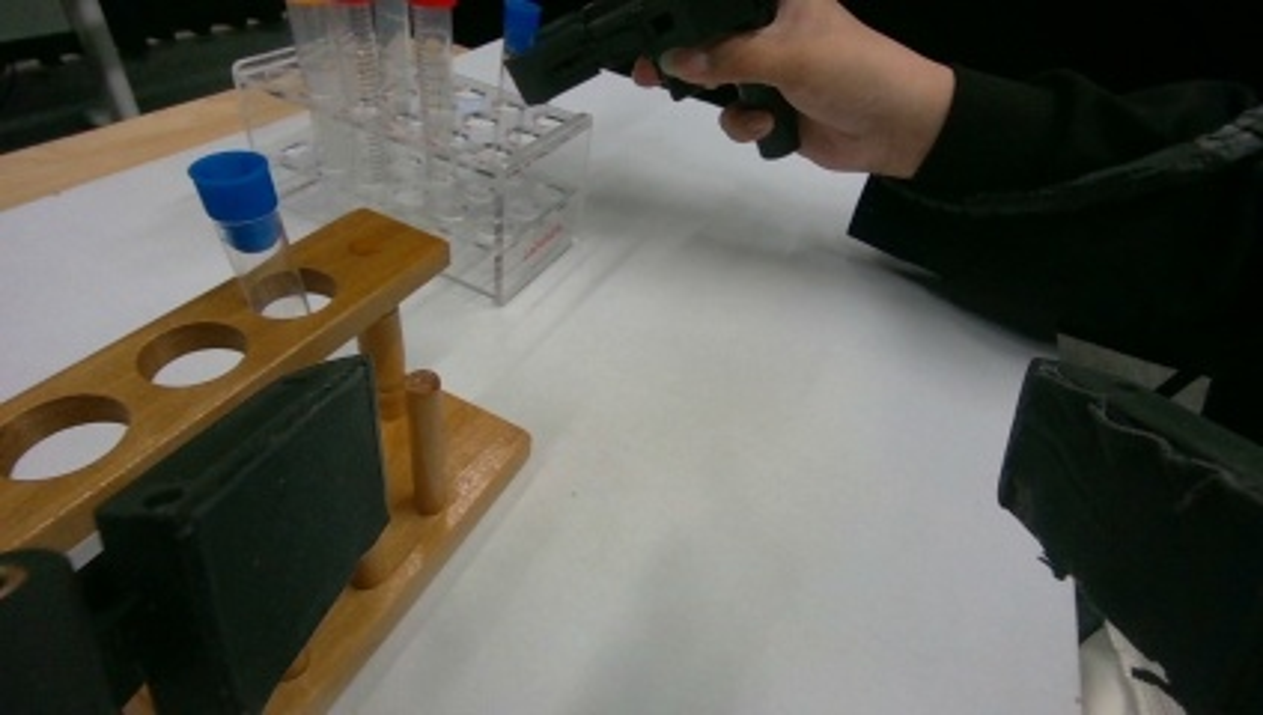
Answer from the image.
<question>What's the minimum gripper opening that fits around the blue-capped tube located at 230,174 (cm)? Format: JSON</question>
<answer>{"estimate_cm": 1.3}</answer>
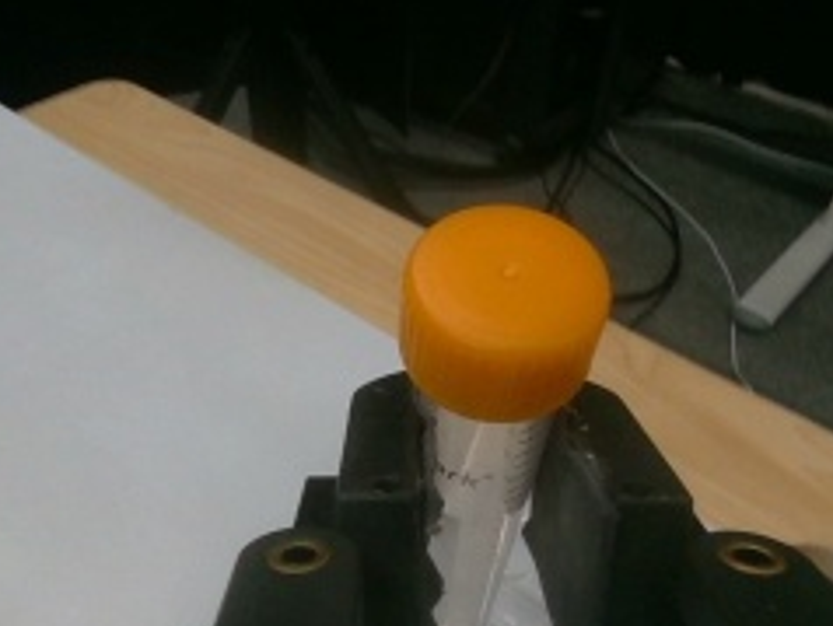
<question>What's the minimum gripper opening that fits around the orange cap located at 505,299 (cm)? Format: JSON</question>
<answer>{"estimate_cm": 1.6}</answer>
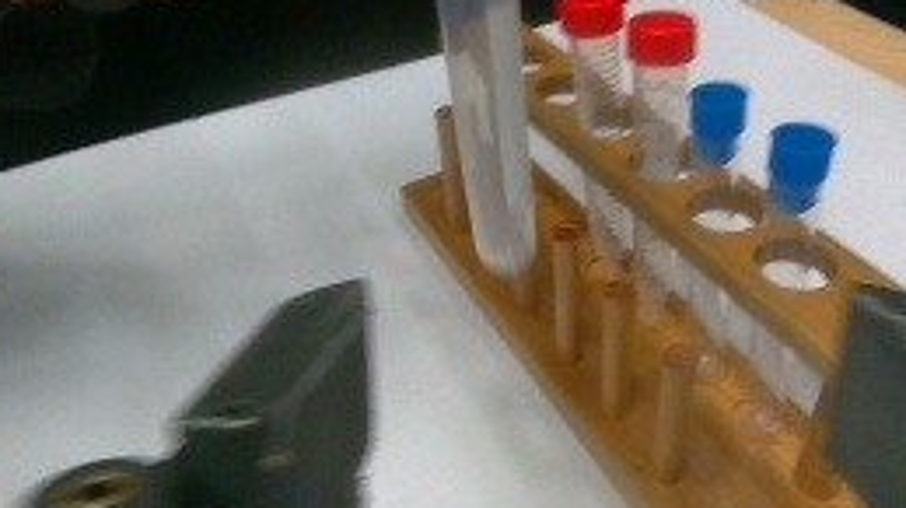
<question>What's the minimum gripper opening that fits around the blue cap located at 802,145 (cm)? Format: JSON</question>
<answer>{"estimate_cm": 1.4}</answer>
